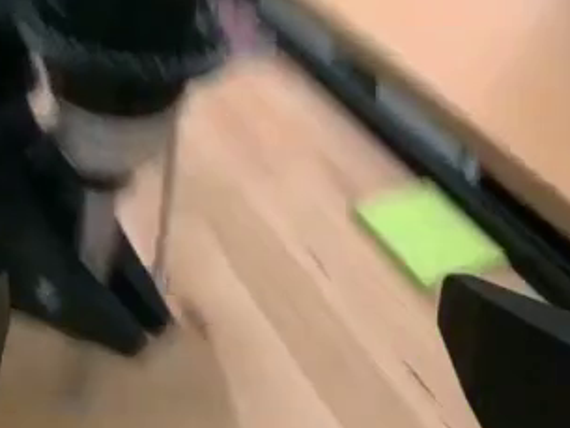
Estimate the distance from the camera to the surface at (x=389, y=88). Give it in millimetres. Approx. 574 mm.
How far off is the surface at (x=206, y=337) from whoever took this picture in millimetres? Approx. 324 mm.
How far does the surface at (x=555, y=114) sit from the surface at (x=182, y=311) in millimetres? Approx. 415 mm.
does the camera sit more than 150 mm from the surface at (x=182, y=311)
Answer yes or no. Yes.
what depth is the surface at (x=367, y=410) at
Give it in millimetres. Approx. 316 mm.
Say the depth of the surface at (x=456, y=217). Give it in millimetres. Approx. 447 mm.
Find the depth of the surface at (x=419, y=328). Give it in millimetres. Approx. 364 mm.
